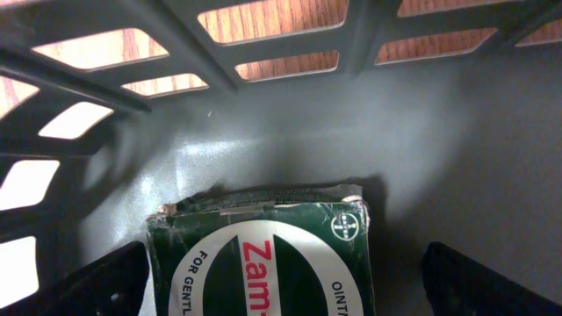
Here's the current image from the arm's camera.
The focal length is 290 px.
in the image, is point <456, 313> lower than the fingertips Yes.
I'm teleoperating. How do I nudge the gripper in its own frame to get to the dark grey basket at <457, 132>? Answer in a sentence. To touch the dark grey basket at <457, 132>, the robot must shift its gripper 5.8 cm to the right, 3.9 cm up and 1.7 cm forward.
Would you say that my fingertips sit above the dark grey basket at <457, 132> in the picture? No.
